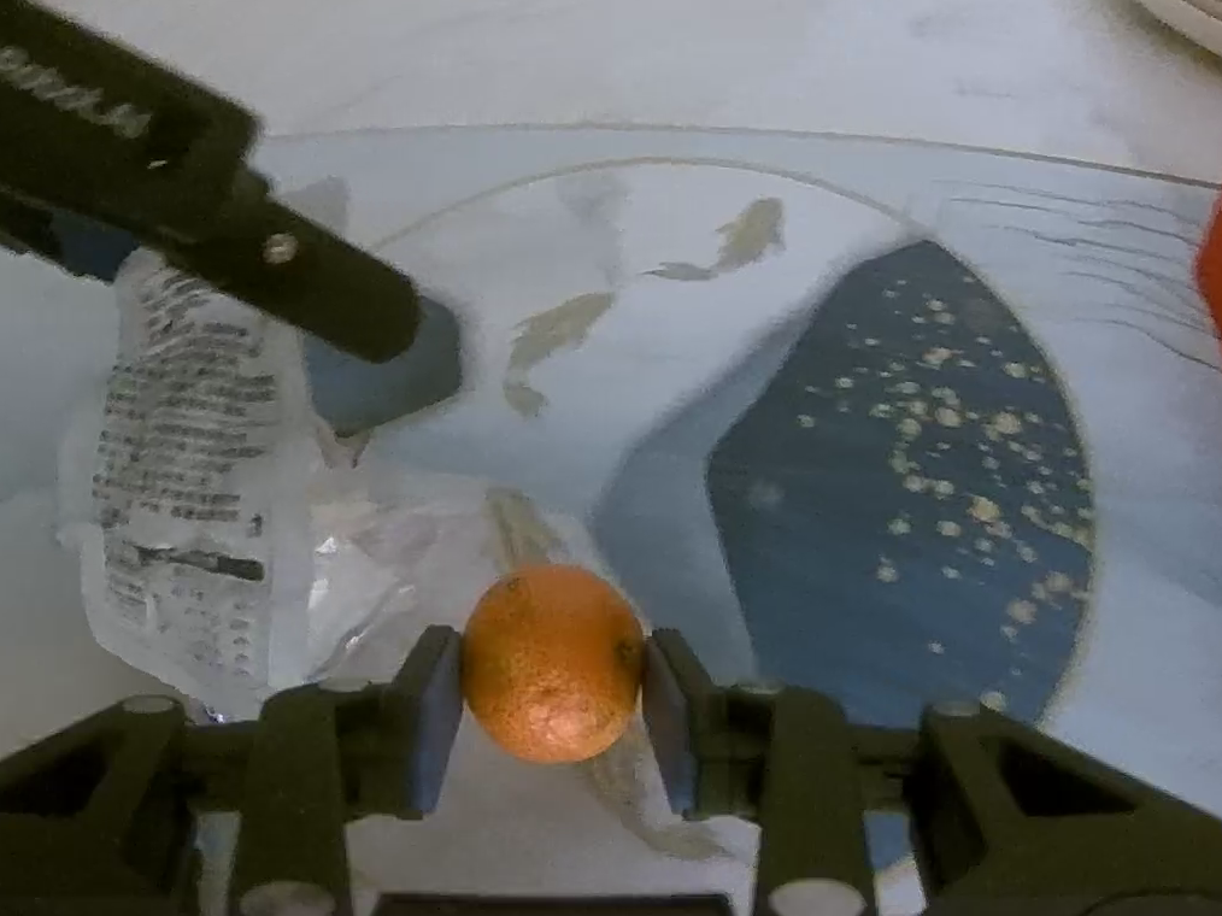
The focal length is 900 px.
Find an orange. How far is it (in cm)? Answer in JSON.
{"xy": [551, 645], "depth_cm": 12.7}
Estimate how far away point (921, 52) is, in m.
0.331
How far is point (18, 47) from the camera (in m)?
0.094
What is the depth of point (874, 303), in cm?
25.0
